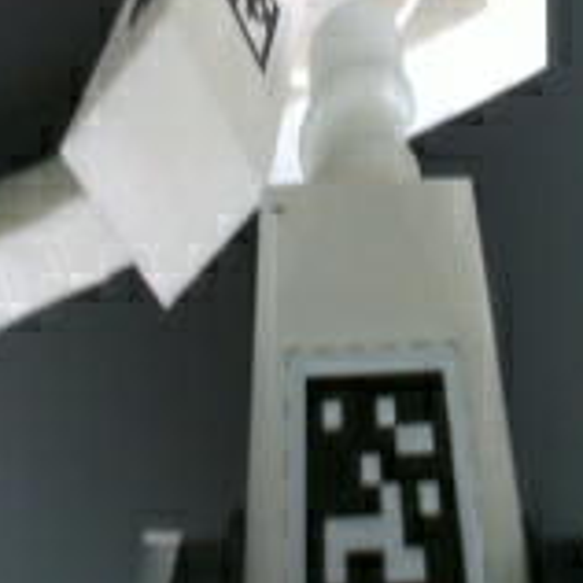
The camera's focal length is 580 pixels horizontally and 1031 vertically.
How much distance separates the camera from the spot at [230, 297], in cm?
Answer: ~27.4 cm
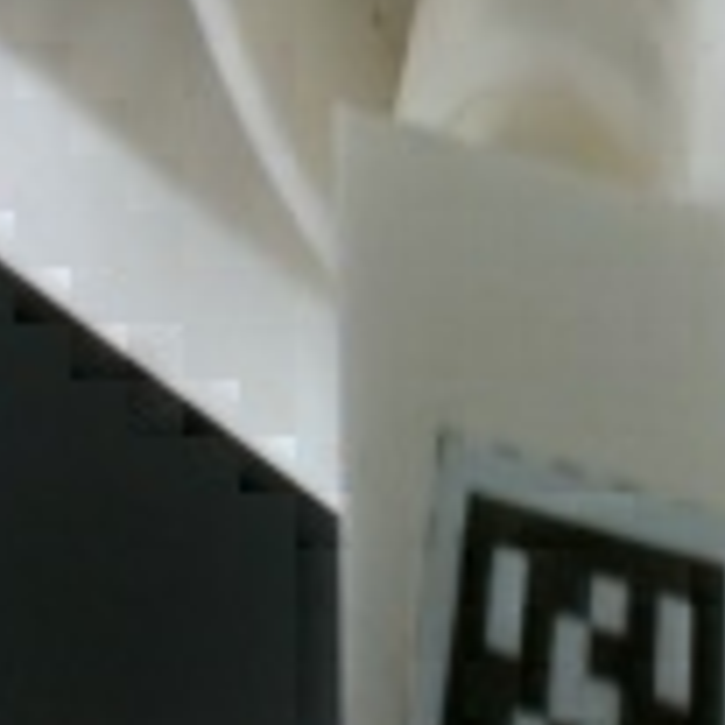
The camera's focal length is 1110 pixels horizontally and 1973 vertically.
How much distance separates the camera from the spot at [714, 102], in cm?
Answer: ~12.7 cm
